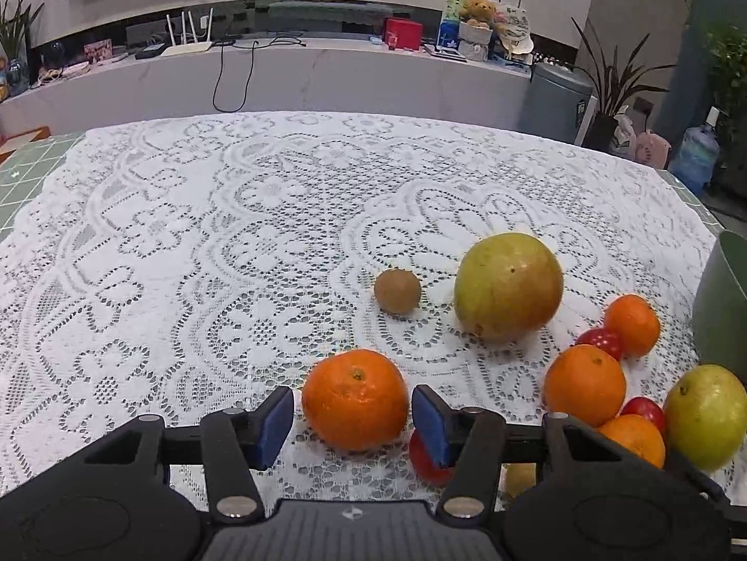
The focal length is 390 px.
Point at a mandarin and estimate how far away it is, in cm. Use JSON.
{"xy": [355, 399], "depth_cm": 15.3}
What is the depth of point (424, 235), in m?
0.288
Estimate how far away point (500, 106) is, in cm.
140.8
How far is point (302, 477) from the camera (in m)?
0.162
